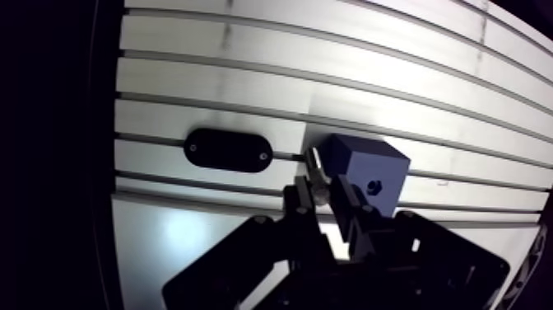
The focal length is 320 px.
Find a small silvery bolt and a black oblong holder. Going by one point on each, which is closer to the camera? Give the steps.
Small silvery bolt: pixel (315, 167), depth ≈ 18.7 cm
Black oblong holder: pixel (229, 150), depth ≈ 35.9 cm
Compare the depths: 18.7 < 35.9
Closer: small silvery bolt
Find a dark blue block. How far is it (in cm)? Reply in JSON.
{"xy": [371, 169], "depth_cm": 32.0}
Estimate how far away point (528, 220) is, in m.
0.474
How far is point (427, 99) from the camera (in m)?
0.379
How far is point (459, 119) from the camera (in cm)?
38.5
